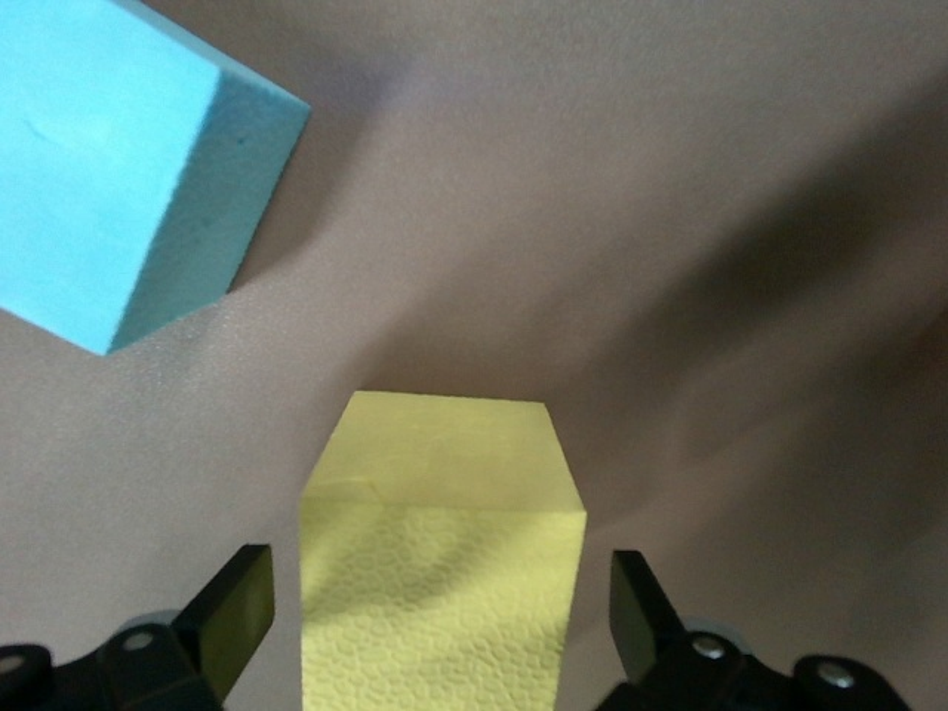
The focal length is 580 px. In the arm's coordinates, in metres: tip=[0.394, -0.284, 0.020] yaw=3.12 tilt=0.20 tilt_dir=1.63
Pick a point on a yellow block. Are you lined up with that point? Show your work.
Yellow block: at (442, 517)
Going straight down, the gripper lands at: (442, 578)
Error right in the image ≈ 0.003 m
Error up in the image ≈ 0.041 m
Image right, in the arm's axes = (cos(yaw), sin(yaw)) = (cos(3.12), sin(3.12)) = (-1.000, 0.022)
Image up, in the arm's axes = (-sin(yaw), cos(yaw)) = (-0.022, -1.000)
Move = error right · image right + error up · image up = 0.003 · (-1.000, 0.022) + 0.041 · (-0.022, -1.000) = (-0.004, -0.041) m
Goal = tip + move = (0.394, -0.284) + (-0.004, -0.041) = (0.390, -0.325) m
Distance to move = √((-0.004)² + (-0.041)²) = 0.041 m
Lined up (within 0.02 m)? 0.041 ≥ 0.02, so no
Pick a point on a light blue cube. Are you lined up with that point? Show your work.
Light blue cube: at (145, 147)
Going straight down, the gripper lands at: (442, 578)
Error right in the image ≈ -0.045 m
Error up in the image ≈ 0.114 m
Image right, in the arm's axes = (cos(yaw), sin(yaw)) = (cos(3.12), sin(3.12)) = (-1.000, 0.022)
Image up, in the arm's axes = (-sin(yaw), cos(yaw)) = (-0.022, -1.000)
Move = error right · image right + error up · image up = -0.045 · (-1.000, 0.022) + 0.114 · (-0.022, -1.000) = (0.042, -0.115) m
Goal = tip + move = (0.394, -0.284) + (0.042, -0.115) = (0.436, -0.399) m
Distance to move = √(0.042² + (-0.115)²) = 0.122 m
Lined up (within 0.02 m)? 0.122 ≥ 0.02, so no
